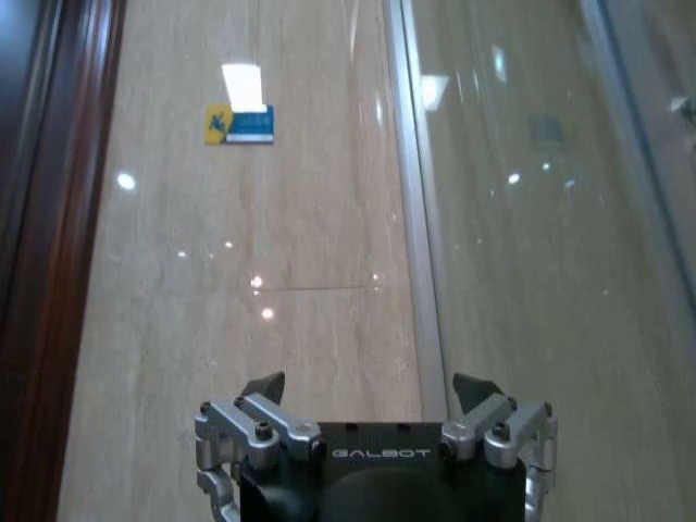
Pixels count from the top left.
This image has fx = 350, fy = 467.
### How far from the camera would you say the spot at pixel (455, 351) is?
54.4 cm.

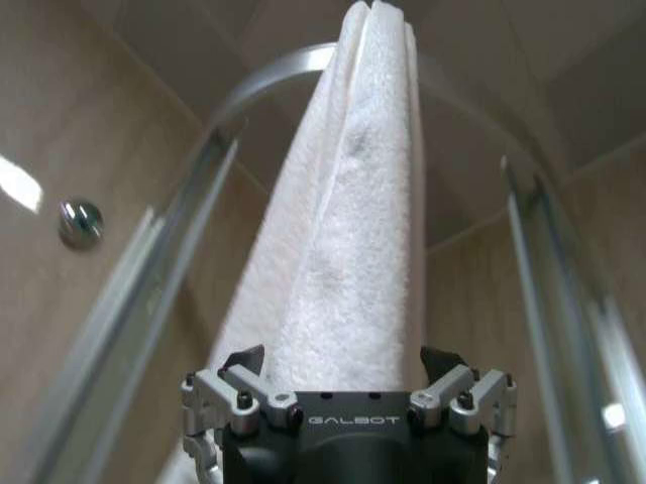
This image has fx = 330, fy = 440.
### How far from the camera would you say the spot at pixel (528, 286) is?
48.2 cm.

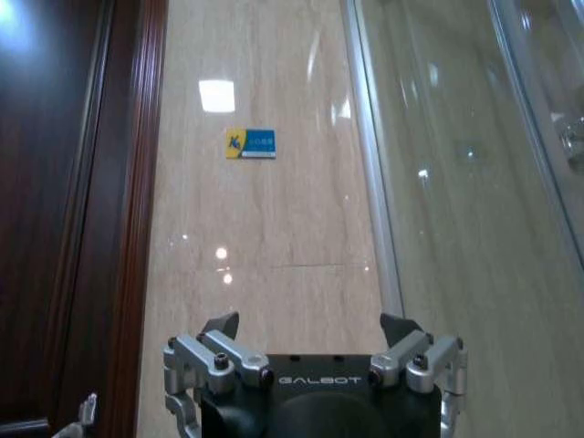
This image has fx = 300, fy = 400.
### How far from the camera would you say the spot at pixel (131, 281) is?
58.7 cm.

